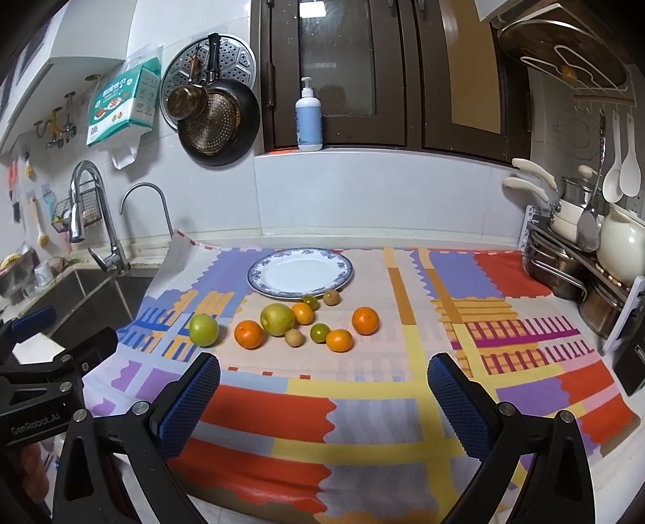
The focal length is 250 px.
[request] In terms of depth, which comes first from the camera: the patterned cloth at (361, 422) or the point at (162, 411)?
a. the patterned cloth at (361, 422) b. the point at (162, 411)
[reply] b
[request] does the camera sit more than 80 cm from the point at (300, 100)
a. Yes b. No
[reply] b
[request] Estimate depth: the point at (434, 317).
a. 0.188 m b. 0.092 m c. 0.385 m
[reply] c
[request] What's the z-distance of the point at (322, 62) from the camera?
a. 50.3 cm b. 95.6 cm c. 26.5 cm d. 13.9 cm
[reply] a
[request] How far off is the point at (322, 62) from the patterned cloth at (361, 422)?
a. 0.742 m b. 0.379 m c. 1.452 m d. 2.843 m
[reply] a
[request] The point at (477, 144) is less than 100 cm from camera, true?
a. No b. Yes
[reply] b
